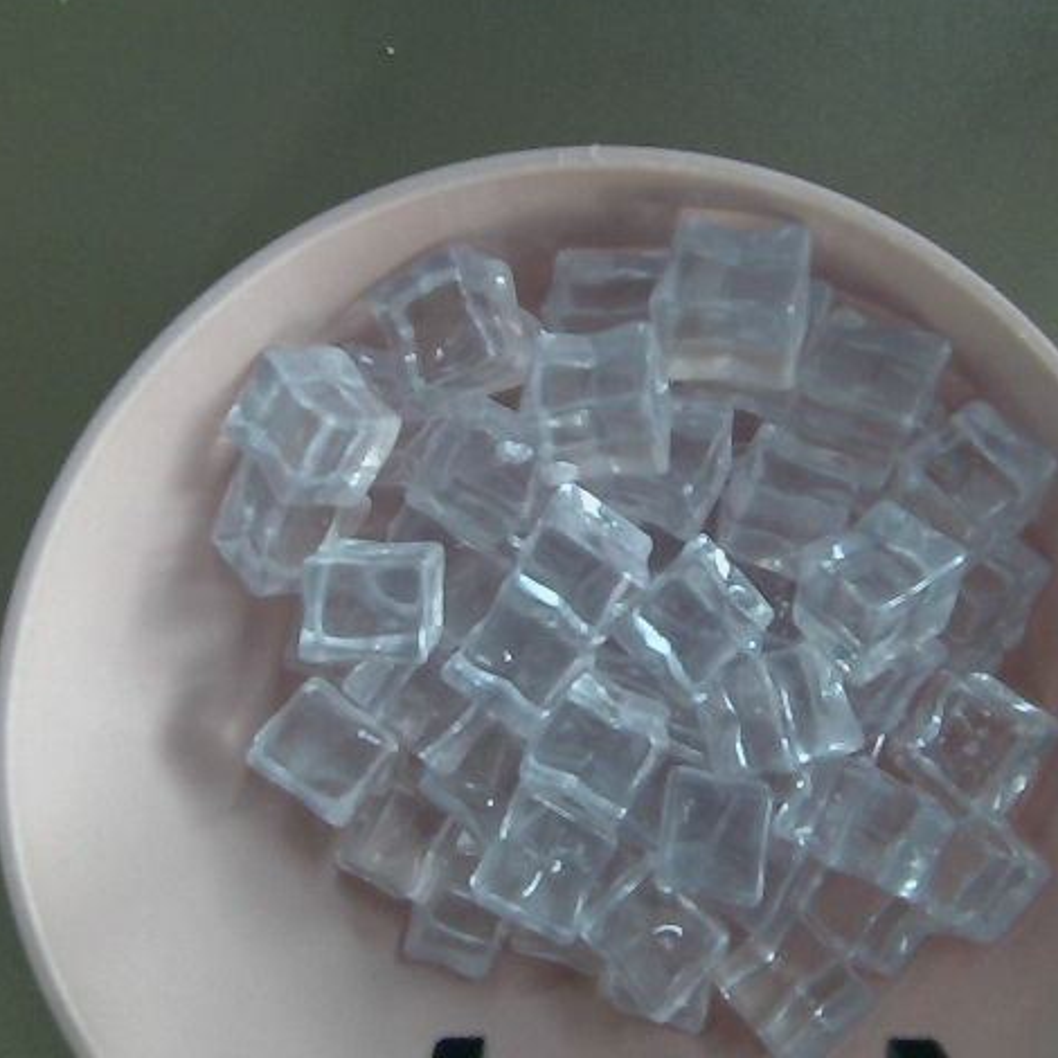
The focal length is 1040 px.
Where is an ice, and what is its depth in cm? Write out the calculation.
Location: (309, 417)
Opposite edges: (244, 387), (381, 462)
Apparent size = √((381 − 244)² + (462 − 387)²) = 156 px
True size ≈ 2.9 cm
Depth = focal length × true size / apparent size = 1040 × 2.9 / 156 = 19.3 cm
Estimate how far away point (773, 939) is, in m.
0.224
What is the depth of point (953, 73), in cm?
26.2
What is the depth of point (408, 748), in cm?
21.9
